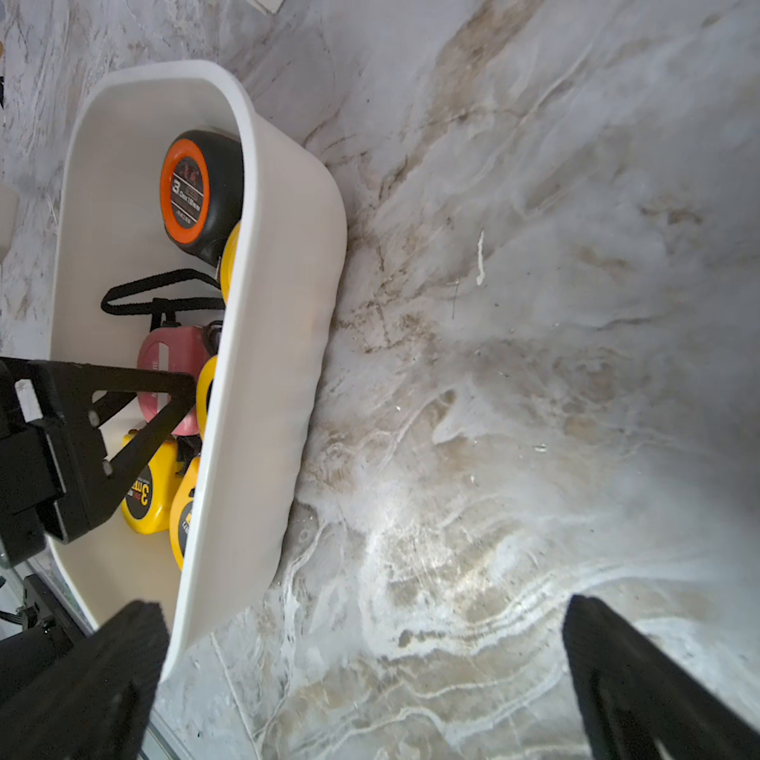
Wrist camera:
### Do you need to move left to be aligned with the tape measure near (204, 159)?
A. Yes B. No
A. Yes

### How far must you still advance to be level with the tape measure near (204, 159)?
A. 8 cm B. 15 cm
B. 15 cm

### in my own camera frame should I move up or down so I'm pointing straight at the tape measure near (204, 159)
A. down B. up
B. up

